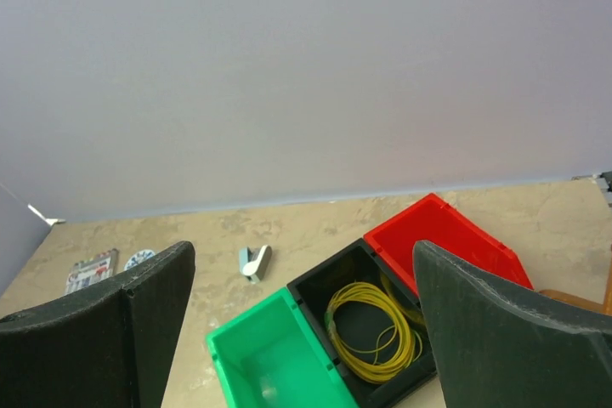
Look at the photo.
Input: What's the spacing between the jaw tips and the green bin located at x=271, y=366?
Output: I estimate 398 millimeters.
Input: How far do I need to slide sideways to line up with the red bin located at x=441, y=234?
Output: Roughly 198 millimeters right.
Input: Say how far the tool tip is from the black bin located at x=321, y=285.
Output: I'd put it at 366 millimeters.
Input: Along the approach axis, how far is the red bin located at x=441, y=234 ahead of the jaws?
Output: I'd say 226 millimeters.
